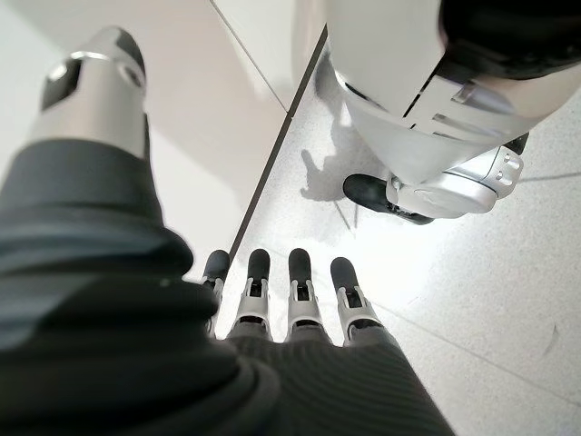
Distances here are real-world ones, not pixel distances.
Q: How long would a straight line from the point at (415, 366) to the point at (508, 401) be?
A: ~17.0 cm
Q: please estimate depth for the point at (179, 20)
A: ~29.5 cm
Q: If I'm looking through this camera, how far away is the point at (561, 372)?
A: ~54.7 cm
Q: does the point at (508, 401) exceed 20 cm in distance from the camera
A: Yes
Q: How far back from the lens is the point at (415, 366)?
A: ~61.2 cm
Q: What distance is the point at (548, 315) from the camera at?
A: ~56.1 cm
